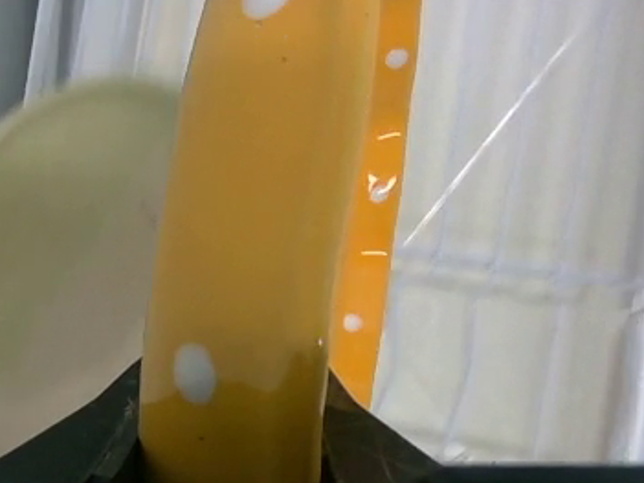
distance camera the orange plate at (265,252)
It's 8.5 centimeters away.

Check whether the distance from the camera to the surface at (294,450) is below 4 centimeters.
No.

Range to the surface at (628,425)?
It's roughly 41.6 centimeters from the lens.

